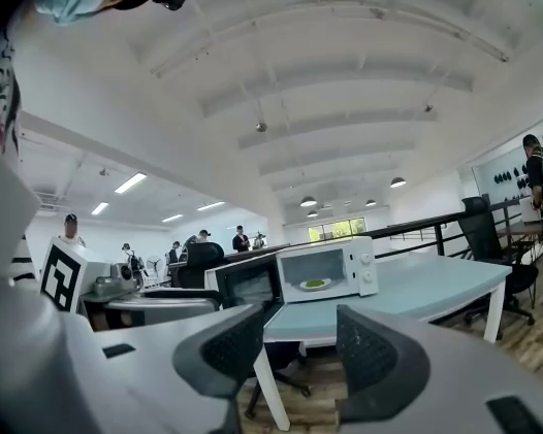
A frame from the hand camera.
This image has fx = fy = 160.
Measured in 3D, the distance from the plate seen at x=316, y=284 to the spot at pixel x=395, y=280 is 0.4 m.
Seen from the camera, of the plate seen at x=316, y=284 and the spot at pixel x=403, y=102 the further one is the spot at pixel x=403, y=102.
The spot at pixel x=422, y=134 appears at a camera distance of 3.2 m.
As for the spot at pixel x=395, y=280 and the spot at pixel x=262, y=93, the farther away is the spot at pixel x=262, y=93.
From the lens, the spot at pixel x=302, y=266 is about 0.9 m away.
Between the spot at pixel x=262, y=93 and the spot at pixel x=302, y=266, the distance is 3.0 m.
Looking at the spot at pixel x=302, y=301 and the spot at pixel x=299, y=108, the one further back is the spot at pixel x=299, y=108.
